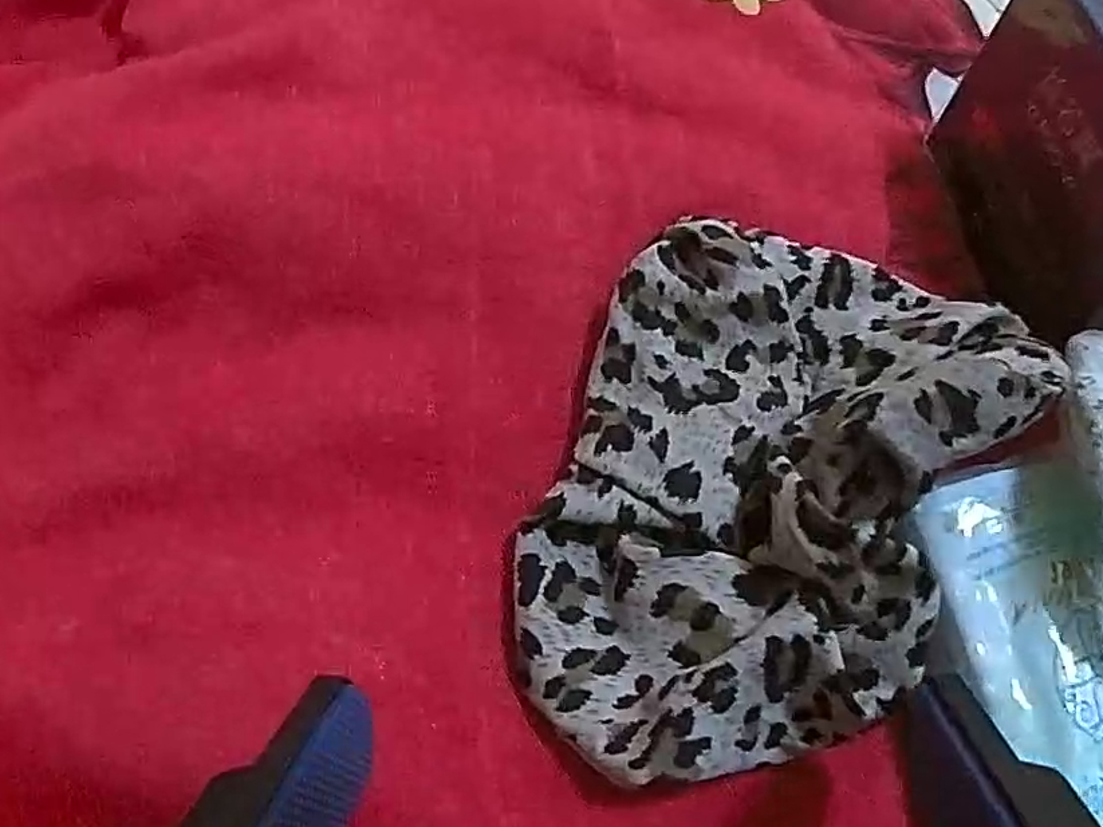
Query: If this photo were printed on thin paper and held up to a light, would the leopard-print scrunchie look to the left or right of the pale blue tissue pack when seen from the back?
a. left
b. right
Result: b. right
Query: Does the pale blue tissue pack fall inside the left half of the frame?
a. yes
b. no
Result: b. no
Query: Turning the photo upside down by spinning it 180 degrees, on which side would the leopard-print scrunchie appear, right or left?
a. right
b. left
Result: b. left
